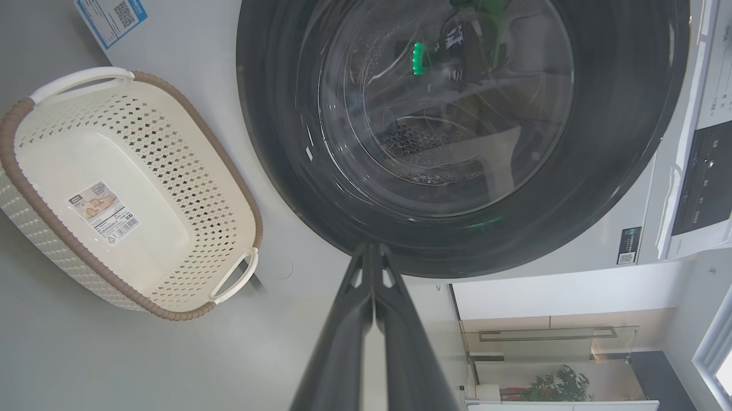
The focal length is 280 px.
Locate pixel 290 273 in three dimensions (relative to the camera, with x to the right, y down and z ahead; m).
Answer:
(-0.144, 0.103, 0.525)

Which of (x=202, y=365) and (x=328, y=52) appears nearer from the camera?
(x=328, y=52)

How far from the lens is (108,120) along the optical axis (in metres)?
0.340

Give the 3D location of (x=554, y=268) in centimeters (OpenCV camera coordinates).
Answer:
(28.4, 7.4, 41.9)

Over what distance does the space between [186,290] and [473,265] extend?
434 mm

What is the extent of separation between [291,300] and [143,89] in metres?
0.420

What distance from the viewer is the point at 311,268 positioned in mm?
507

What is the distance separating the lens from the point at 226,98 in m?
0.368

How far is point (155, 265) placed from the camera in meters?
0.456

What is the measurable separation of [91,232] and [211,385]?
1.115 feet

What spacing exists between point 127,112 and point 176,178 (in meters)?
0.110

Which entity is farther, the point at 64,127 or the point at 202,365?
the point at 202,365

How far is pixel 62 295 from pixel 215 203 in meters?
0.221

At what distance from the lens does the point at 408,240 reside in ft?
1.404

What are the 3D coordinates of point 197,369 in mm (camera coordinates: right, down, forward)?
(-307, 274, 496)

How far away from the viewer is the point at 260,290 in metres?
0.567

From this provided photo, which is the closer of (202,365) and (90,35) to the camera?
(90,35)

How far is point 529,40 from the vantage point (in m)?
0.299

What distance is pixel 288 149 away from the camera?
373mm

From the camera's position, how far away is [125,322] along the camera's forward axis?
1.320ft

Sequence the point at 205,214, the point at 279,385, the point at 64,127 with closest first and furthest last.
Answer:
the point at 64,127 < the point at 205,214 < the point at 279,385

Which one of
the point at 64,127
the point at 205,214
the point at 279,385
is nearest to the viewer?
the point at 64,127

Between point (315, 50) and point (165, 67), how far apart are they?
0.668 feet
